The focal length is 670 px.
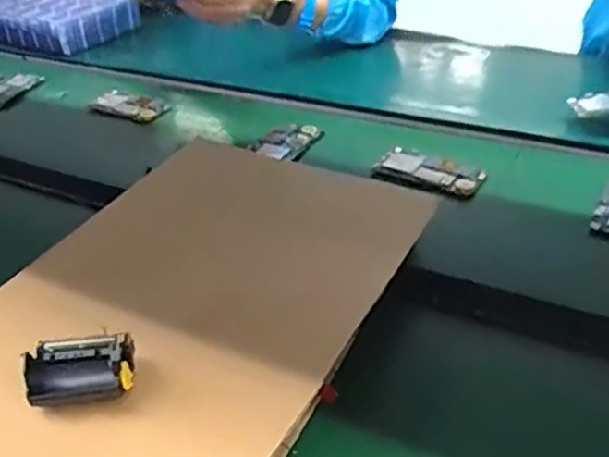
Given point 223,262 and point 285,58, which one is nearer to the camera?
point 223,262

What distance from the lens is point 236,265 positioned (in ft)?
1.967

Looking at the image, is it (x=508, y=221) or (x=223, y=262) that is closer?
(x=223, y=262)

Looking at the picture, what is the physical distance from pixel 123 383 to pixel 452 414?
27.1 centimetres

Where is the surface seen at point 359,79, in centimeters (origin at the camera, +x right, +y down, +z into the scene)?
(9.1, -25.4, 116.9)

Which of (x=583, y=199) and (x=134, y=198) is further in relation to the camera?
(x=583, y=199)

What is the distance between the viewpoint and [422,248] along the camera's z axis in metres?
0.716

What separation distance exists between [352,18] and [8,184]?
0.614 m

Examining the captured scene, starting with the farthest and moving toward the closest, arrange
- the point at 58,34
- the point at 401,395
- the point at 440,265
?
the point at 58,34
the point at 440,265
the point at 401,395

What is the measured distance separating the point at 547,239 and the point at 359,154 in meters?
0.344

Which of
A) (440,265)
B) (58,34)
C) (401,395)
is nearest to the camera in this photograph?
(401,395)

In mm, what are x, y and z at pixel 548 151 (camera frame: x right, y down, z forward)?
(284, -90, 819)

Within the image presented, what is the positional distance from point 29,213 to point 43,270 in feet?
1.898

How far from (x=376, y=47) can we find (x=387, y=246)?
622 millimetres

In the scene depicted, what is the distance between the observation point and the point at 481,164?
32.00 inches

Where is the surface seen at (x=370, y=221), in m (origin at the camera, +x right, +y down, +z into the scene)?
(0.059, -0.006, 0.627)

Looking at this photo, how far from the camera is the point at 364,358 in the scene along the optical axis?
594 mm

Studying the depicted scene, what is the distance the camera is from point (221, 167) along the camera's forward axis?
59.7cm

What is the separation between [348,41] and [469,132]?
1.004 feet

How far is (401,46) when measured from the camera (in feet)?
3.922

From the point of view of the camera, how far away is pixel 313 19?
106.8cm

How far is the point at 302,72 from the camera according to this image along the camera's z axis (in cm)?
118.0

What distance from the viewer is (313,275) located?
2.014ft
